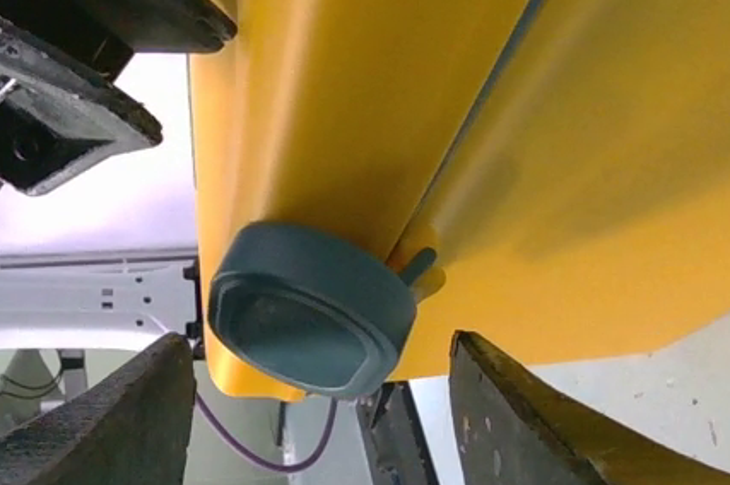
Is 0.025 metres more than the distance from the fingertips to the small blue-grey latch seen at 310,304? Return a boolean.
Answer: false
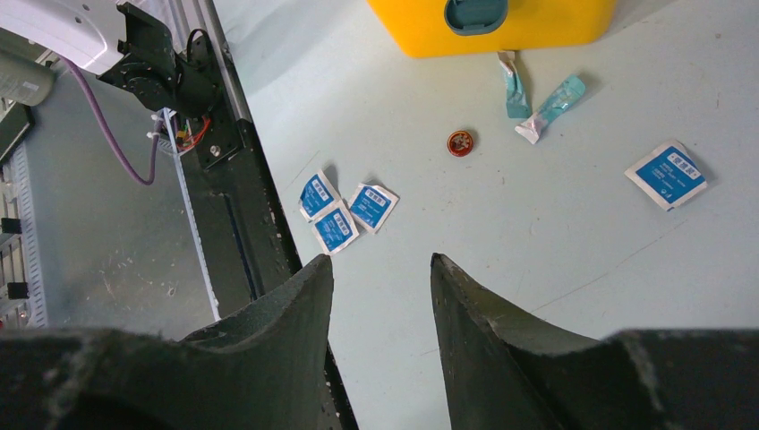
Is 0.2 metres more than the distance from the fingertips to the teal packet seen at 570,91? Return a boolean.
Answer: false
